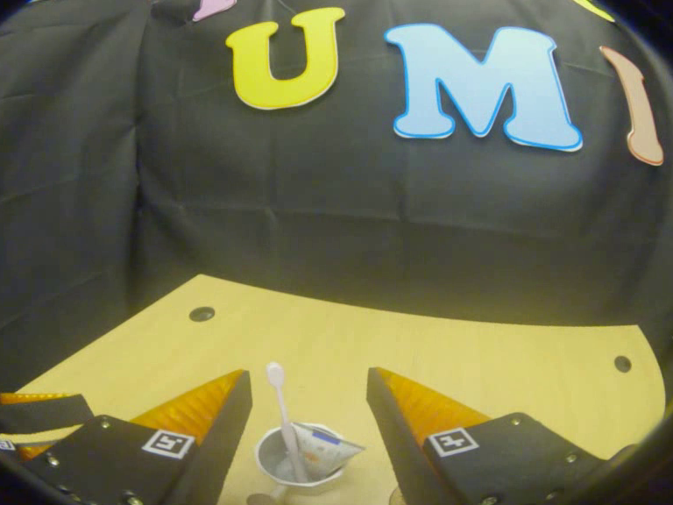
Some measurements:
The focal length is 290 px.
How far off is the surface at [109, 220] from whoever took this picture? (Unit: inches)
~26.2in.
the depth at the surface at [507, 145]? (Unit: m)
~0.385m.
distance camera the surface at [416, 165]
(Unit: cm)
~48.3cm.
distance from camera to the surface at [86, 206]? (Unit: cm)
~57.8cm.
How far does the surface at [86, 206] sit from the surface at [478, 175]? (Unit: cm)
~99.7cm.
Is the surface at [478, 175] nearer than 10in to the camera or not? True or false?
False.
